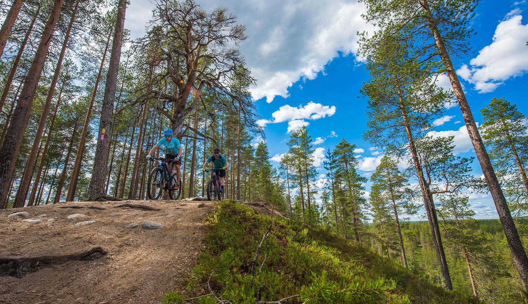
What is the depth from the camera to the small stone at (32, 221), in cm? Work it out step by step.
Opposite edges: (22, 221), (42, 221)
Real size parallel to the image plane ≈ 39.7 cm
Size in pixels = 42 − 22 = 20 px
Focal length ≈ 190 px
Depth = focal length × real size / size in pixels = 190 × 39.7 / 20 = 377.2 cm
